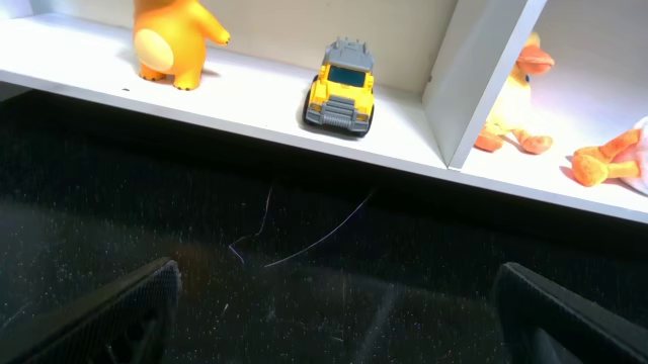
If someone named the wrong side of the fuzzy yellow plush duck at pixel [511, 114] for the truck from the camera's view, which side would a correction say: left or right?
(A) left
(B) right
(A)
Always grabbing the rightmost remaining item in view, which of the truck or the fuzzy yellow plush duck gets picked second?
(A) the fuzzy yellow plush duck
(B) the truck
(B)
